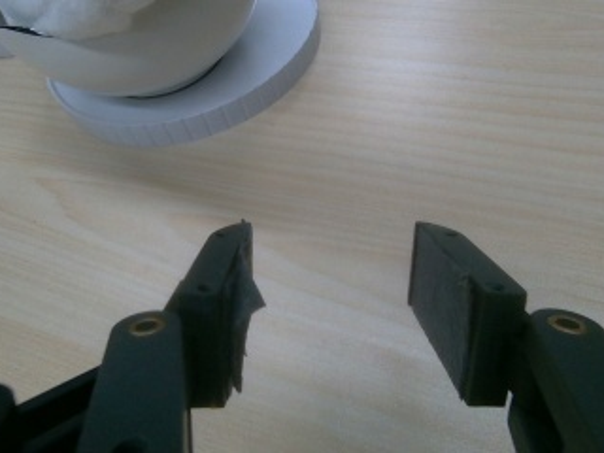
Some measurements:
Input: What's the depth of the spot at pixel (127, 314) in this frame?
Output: Approximately 16.9 centimetres.
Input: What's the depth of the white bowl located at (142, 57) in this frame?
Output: Approximately 17.0 centimetres.
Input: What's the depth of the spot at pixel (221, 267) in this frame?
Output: Approximately 8.1 centimetres.
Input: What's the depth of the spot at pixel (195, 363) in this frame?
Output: Approximately 7.2 centimetres.
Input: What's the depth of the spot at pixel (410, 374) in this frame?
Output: Approximately 14.3 centimetres.
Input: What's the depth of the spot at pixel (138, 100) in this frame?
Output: Approximately 21.3 centimetres.
